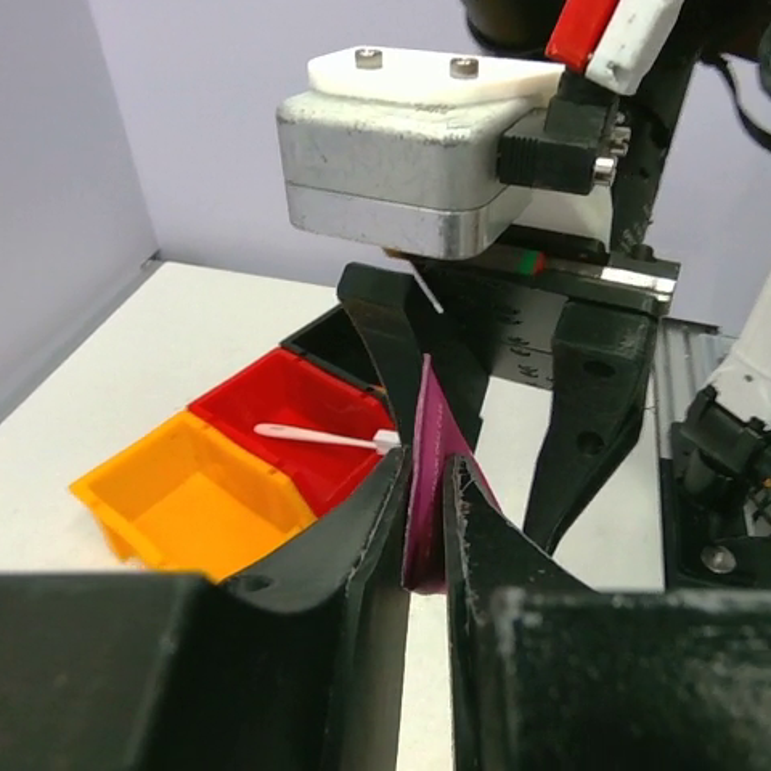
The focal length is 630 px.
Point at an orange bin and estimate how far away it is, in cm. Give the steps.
Location: (183, 501)
Edge pixels: (118, 553), (259, 459)
Apparent size = sqrt((259 - 118)**2 + (553 - 459)**2) = 169 px
True size ~ 14.8 cm
Distance from the camera = focal length * true size / apparent size = 630 * 14.8 / 169 = 55.2 cm
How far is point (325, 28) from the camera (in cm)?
70.8
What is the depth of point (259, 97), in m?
0.77
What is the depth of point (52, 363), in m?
0.76
